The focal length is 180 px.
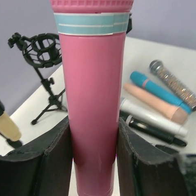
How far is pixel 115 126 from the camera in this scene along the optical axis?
107 millimetres

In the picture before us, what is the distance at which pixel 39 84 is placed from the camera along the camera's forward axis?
2.464 feet

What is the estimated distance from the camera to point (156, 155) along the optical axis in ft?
0.229

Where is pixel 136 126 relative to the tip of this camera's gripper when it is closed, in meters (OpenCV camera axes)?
(0.117, 0.066, 0.366)

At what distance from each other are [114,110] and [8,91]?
64.3cm

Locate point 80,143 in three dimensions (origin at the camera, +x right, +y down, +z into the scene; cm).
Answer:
(-1.1, 2.8, 10.9)

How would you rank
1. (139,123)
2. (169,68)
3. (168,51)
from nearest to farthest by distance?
(139,123) < (169,68) < (168,51)

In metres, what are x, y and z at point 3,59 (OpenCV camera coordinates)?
(-0.316, -0.127, 0.592)

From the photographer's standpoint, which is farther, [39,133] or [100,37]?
[39,133]

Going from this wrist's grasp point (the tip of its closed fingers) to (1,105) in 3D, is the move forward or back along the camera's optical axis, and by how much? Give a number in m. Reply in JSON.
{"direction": "forward", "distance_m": 0.172}

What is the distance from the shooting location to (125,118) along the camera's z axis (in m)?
0.531

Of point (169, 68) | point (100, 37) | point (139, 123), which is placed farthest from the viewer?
point (169, 68)

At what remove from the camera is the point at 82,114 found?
98mm

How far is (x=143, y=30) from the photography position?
0.828 metres

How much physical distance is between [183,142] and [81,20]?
1.588ft

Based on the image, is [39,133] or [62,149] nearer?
[62,149]

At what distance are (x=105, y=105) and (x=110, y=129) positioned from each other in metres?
0.018

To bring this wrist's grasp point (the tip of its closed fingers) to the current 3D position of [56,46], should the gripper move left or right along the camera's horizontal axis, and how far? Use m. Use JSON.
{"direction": "left", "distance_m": 0.089}

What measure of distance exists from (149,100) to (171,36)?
0.380m

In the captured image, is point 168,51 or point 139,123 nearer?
point 139,123

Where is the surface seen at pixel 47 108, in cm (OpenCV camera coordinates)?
(-17.3, 3.6, 60.7)

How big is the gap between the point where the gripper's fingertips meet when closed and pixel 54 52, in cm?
26.9

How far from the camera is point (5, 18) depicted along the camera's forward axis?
0.552m

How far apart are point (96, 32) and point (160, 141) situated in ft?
1.592

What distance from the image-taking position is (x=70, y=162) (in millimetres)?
121

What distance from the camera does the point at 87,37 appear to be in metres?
0.076

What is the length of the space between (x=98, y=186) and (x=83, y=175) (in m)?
0.015
